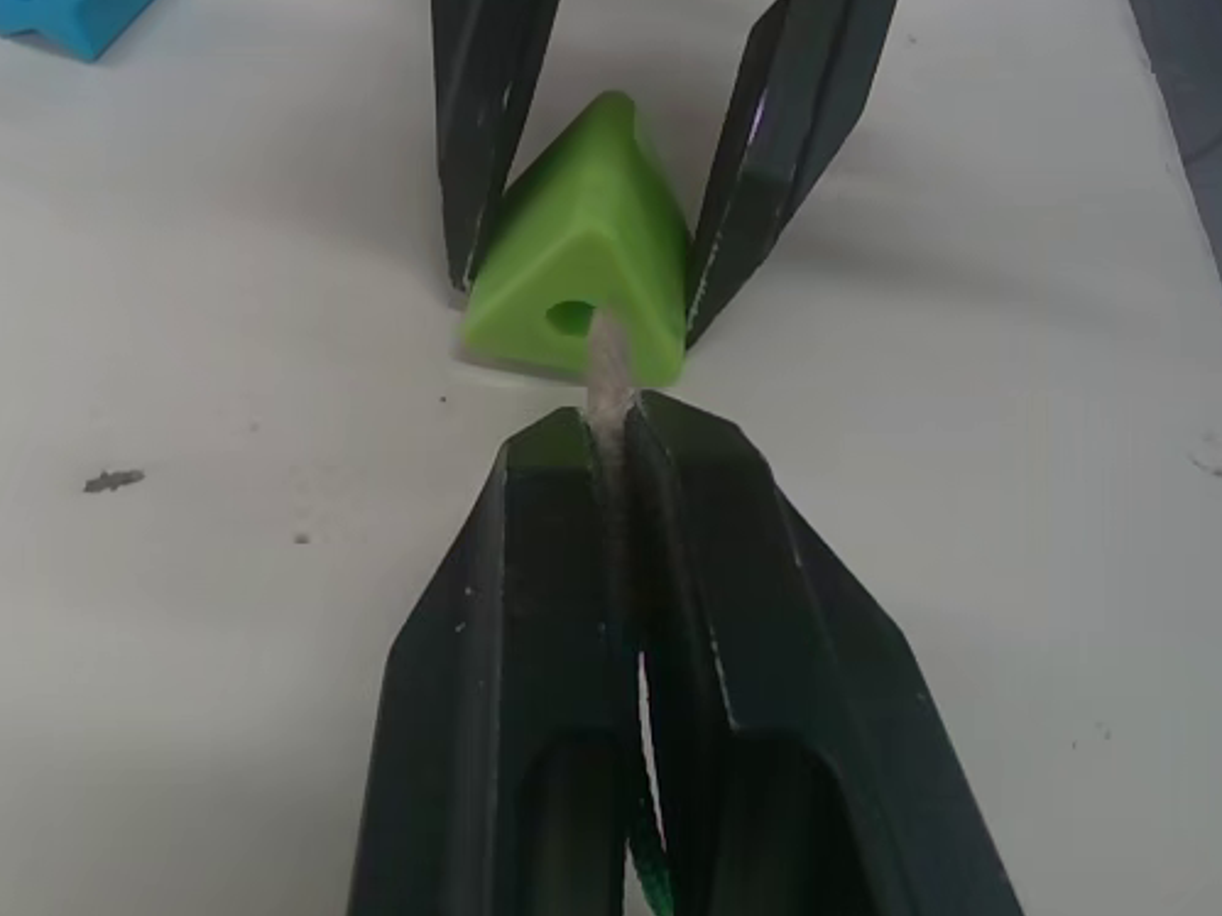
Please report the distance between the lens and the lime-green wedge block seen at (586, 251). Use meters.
0.125 meters
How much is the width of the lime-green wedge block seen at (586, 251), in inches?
1.1 inches
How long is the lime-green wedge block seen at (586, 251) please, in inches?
1.7 inches
